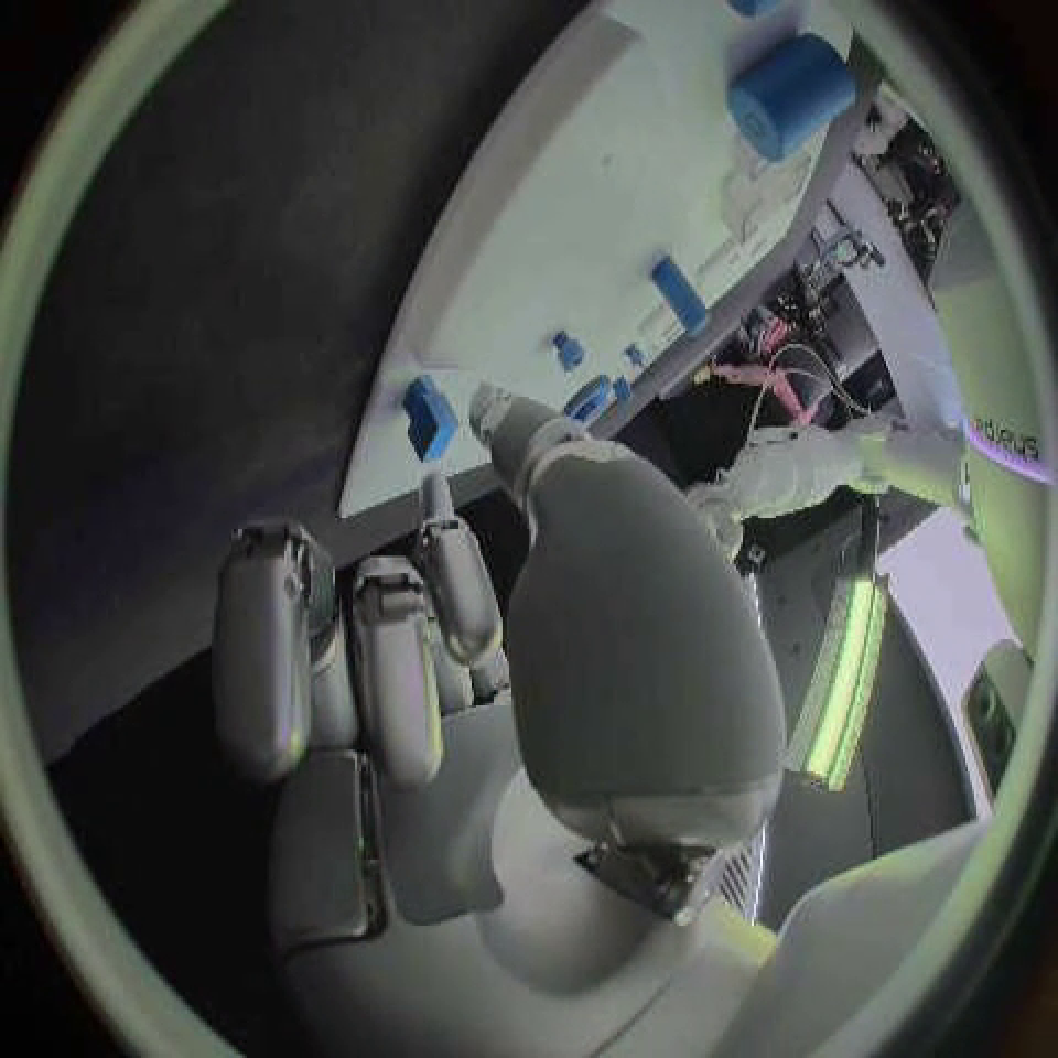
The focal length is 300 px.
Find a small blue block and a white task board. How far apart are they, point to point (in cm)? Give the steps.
Small blue block: at (430, 419), depth ≈ 11.6 cm
White task board: at (545, 214), depth ≈ 7.3 cm
Offset across the image ≈ 6.1 cm
Depth offset = 11.6 − 7.3 = 4.3 cm
Straight-line distance = √(offset across the image² + depth offset²) = √(6.1² + 4.3²) = 7.5 cm
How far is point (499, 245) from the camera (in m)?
0.075
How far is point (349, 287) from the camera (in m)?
0.073
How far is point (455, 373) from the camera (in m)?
0.131
